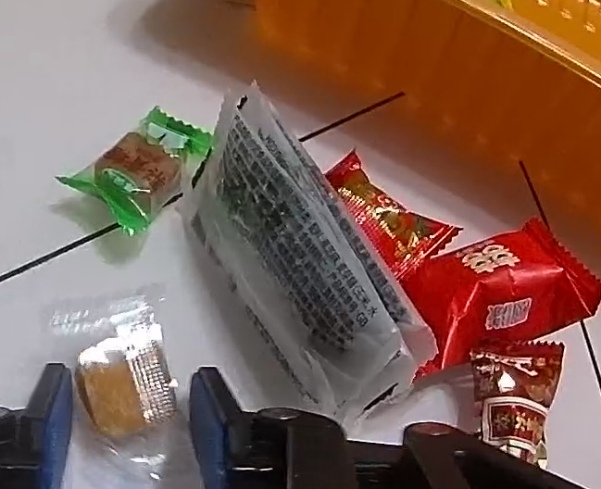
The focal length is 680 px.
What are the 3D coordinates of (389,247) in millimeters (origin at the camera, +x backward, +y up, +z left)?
(-187, -1, -24)

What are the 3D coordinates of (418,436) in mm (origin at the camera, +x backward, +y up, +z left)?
(-92, -26, -17)

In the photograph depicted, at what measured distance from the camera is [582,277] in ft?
0.574

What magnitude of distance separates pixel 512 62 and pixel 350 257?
101 mm

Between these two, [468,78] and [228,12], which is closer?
[468,78]

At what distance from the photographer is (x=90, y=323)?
17.6 centimetres

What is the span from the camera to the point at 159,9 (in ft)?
0.842

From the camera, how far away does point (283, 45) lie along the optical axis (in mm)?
258

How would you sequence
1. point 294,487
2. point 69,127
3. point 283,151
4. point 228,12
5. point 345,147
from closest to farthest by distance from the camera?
point 294,487 < point 283,151 < point 69,127 < point 345,147 < point 228,12

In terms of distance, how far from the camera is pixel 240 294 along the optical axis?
17.7 cm

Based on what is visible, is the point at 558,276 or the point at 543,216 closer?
the point at 558,276

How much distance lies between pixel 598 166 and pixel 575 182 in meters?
0.015

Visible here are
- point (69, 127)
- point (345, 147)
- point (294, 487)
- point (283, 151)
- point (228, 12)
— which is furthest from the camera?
point (228, 12)

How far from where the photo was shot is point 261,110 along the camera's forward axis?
16.8 centimetres

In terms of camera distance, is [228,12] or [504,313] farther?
[228,12]

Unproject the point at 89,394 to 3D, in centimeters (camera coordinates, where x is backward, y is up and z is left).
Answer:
(-15.1, -3.5, 4.7)

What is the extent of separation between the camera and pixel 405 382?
0.140 metres

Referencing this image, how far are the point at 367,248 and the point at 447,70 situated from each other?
0.337 ft

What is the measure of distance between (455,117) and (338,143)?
4.7cm

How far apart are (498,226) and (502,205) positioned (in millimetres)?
10

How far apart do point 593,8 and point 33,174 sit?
0.297 m

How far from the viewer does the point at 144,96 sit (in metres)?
0.228

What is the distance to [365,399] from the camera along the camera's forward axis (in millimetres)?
146
